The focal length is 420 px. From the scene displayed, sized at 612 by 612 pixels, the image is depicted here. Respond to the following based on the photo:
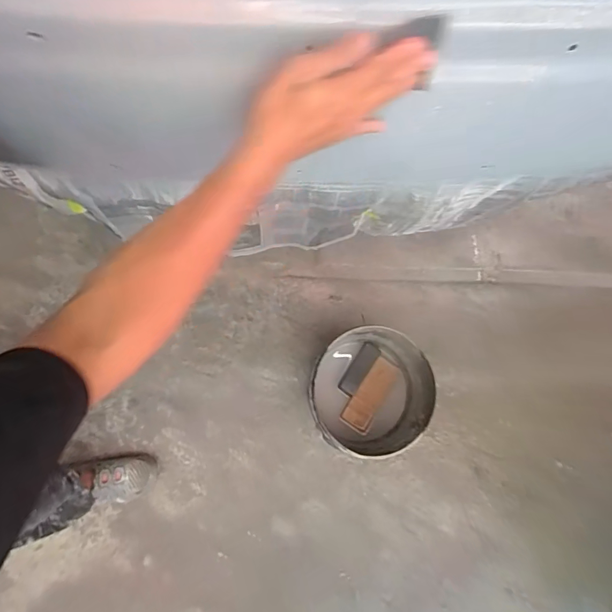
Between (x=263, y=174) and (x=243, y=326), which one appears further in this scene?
(x=243, y=326)

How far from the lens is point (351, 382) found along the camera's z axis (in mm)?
1184

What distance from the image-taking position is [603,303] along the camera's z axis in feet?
4.619

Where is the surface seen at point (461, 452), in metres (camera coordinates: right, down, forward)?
(0.465, 0.439, 1.257)

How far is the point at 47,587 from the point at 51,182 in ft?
3.602

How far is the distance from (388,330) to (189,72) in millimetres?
788

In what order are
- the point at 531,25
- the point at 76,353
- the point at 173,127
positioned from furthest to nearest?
1. the point at 173,127
2. the point at 531,25
3. the point at 76,353

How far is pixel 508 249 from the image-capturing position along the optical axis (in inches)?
57.37

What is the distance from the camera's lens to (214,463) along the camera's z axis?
1.259m

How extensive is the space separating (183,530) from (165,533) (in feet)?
0.167

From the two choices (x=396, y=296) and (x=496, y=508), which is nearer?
(x=496, y=508)

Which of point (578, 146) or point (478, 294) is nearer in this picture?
point (578, 146)

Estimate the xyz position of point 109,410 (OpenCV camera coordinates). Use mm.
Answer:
(-599, 317, 1274)

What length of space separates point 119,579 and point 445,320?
4.057 ft

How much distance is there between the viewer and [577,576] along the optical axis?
1.073 meters

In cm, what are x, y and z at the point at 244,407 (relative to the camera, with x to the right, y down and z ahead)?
(-19.3, 31.7, 130.7)

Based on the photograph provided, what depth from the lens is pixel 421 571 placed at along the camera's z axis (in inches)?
45.29

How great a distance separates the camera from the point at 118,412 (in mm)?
1271

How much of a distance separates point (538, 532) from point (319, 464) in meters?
0.623

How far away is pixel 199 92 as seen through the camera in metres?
0.423

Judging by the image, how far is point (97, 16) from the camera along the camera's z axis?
34.1 cm

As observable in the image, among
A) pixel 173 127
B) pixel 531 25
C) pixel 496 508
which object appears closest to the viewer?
pixel 531 25

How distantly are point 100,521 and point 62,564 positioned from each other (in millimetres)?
139
